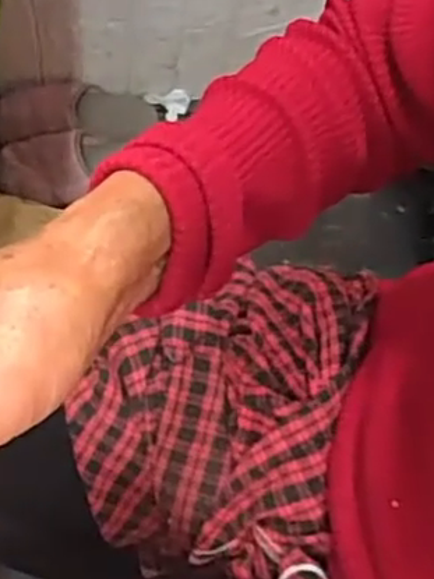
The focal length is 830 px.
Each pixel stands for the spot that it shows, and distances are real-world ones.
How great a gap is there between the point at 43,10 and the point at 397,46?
99.4 cm

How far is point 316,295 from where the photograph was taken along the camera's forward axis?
22.78 inches

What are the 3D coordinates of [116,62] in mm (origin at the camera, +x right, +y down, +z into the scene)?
(-168, -382, 1358)

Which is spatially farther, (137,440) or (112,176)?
(137,440)

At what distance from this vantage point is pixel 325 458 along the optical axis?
51.2 cm

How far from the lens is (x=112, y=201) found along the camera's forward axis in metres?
0.288

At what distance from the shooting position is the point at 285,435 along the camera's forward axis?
1.669 ft

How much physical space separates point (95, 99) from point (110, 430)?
954 millimetres

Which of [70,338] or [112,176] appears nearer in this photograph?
[70,338]

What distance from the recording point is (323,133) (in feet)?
1.193

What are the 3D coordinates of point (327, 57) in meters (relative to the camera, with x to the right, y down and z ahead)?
(0.049, -0.104, 0.372)

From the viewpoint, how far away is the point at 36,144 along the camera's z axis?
4.193 ft

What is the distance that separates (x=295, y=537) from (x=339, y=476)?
5.1 cm

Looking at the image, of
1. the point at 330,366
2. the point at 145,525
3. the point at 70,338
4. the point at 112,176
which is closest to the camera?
the point at 70,338

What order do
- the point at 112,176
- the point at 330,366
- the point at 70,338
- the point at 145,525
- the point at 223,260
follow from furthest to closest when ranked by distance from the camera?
the point at 145,525 > the point at 330,366 > the point at 223,260 > the point at 112,176 > the point at 70,338

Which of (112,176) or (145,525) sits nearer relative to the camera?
(112,176)

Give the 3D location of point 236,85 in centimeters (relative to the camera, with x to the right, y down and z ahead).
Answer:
(0.8, -8.8, 35.7)

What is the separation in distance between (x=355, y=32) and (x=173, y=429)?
269 mm

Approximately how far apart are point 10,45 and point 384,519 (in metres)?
1.086

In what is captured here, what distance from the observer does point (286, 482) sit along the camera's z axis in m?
0.512

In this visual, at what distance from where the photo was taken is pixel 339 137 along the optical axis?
37.0cm

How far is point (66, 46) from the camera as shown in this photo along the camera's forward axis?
1.314 metres

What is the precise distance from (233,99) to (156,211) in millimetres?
89
